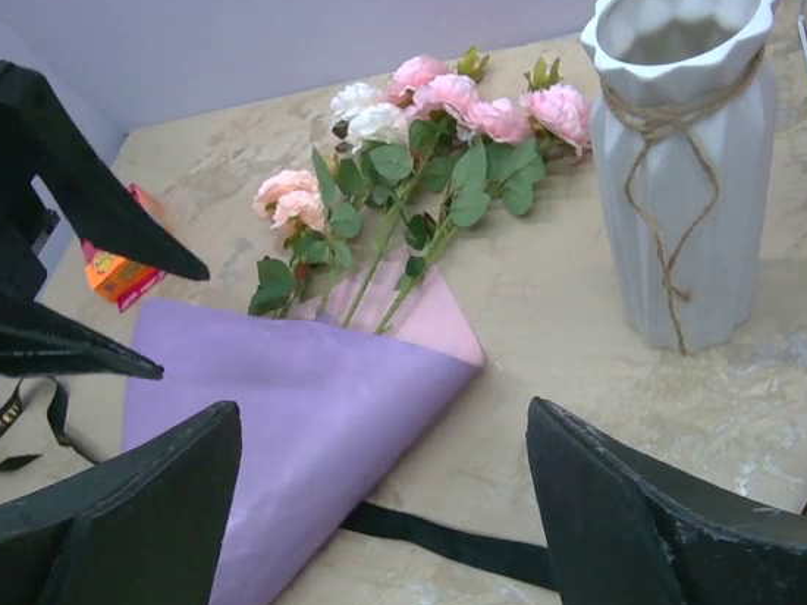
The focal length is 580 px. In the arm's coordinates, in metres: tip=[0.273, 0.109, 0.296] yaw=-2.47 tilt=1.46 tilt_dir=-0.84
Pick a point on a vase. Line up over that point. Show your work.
Vase: pixel (684, 115)
Where the gripper would land: (579, 585)
Error right in the image ≈ 0.105 m
Error up in the image ≈ 0.138 m
Image right, in the arm's axes = (cos(yaw), sin(yaw)) = (cos(-2.47), sin(-2.47)) = (-0.783, -0.622)
Image up, in the arm's axes = (-sin(yaw), cos(yaw)) = (0.622, -0.783)
Move = error right * image right + error up * image up = 0.105 * (-0.783, -0.622) + 0.138 * (0.622, -0.783) = (0.004, -0.173) m
Goal = tip + move = (0.273, 0.109) + (0.004, -0.173) = (0.277, -0.064) m
Length of the move = sqrt(0.004^2 + (-0.173)^2) = 0.173 m
Lined up before the move (within 0.02 m)? 0.173 >= 0.02, so no
